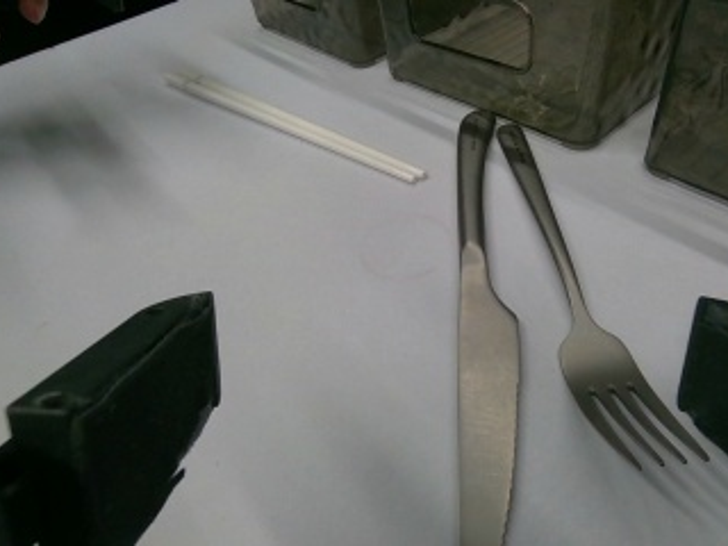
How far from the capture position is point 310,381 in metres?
0.177

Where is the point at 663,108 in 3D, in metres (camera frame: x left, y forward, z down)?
(-0.122, 0.192, -0.067)

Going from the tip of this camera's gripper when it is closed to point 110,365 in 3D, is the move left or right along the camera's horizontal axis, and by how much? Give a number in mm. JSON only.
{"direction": "left", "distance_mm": 49}

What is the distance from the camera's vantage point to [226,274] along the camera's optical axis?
225 millimetres

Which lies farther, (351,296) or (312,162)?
(312,162)

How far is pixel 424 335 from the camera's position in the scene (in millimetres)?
179

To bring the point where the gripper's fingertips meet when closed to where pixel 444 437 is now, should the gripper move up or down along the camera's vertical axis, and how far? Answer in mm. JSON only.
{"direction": "down", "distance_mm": 45}

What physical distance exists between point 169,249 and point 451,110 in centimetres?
16.8

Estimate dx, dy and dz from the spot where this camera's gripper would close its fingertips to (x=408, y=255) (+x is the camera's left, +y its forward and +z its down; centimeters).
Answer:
(-0.2, 9.7, -1.4)

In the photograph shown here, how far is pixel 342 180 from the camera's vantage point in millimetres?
255

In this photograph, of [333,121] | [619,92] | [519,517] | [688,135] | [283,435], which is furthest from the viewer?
[333,121]

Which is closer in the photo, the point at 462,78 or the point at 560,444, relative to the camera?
the point at 560,444

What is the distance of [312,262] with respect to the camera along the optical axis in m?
0.218

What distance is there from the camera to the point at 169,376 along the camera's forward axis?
7.1 cm

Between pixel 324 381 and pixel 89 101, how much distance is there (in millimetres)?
332

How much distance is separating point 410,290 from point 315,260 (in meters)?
0.048

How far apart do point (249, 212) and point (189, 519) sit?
144mm

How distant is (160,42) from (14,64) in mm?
143

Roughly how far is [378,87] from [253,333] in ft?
0.626

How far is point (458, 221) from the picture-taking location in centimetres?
21.4

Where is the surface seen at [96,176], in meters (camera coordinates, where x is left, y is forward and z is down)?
(0.161, 0.309, -0.058)

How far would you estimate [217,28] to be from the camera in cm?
44.9

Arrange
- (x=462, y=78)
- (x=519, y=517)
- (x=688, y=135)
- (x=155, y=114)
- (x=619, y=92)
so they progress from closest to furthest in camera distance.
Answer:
(x=519, y=517), (x=688, y=135), (x=619, y=92), (x=462, y=78), (x=155, y=114)

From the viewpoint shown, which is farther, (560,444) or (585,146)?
(585,146)

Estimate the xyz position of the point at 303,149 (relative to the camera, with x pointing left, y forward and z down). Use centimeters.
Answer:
(3.3, 28.2, -7.0)

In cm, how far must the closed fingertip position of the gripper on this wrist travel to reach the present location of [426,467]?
6.3

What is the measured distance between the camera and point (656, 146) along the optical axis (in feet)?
0.667
